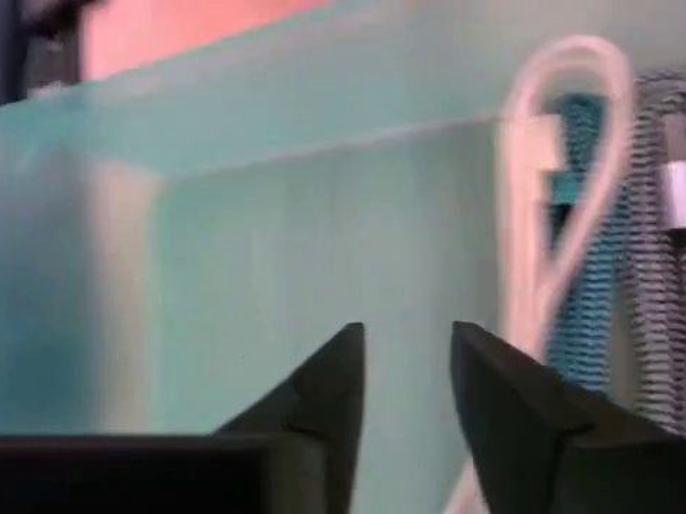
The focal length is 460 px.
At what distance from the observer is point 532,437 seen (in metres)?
0.06

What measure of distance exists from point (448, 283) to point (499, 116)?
0.212 feet

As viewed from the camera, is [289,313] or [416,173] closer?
[416,173]

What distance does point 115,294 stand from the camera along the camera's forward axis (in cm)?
24.3

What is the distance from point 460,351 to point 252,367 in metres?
0.14

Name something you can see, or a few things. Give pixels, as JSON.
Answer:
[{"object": "white cable", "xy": [540, 186]}]

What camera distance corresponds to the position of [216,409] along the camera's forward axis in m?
0.22

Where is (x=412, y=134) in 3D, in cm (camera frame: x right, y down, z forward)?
(2.7, -4.8, 18.2)

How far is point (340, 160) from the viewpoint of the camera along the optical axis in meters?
0.19

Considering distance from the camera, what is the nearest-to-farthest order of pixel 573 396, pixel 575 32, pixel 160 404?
pixel 573 396, pixel 575 32, pixel 160 404

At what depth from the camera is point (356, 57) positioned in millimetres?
191

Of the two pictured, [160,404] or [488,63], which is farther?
[160,404]

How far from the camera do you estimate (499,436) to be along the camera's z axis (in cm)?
7.6

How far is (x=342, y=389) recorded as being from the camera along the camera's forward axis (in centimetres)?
7.1

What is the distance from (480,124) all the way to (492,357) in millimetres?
114

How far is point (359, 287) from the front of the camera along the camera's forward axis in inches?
7.47

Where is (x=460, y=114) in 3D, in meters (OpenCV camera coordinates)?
(0.045, -0.054, 0.175)

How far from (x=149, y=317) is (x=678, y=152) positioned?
23.1 centimetres
